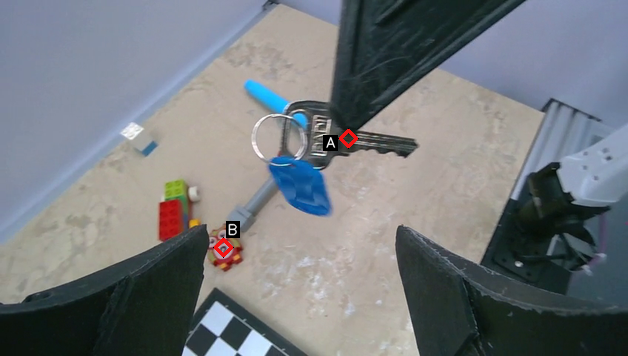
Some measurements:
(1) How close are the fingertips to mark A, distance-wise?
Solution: 0.053 meters
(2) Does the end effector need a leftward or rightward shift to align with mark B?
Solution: Left
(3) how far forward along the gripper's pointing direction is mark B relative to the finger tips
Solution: 0.188 meters
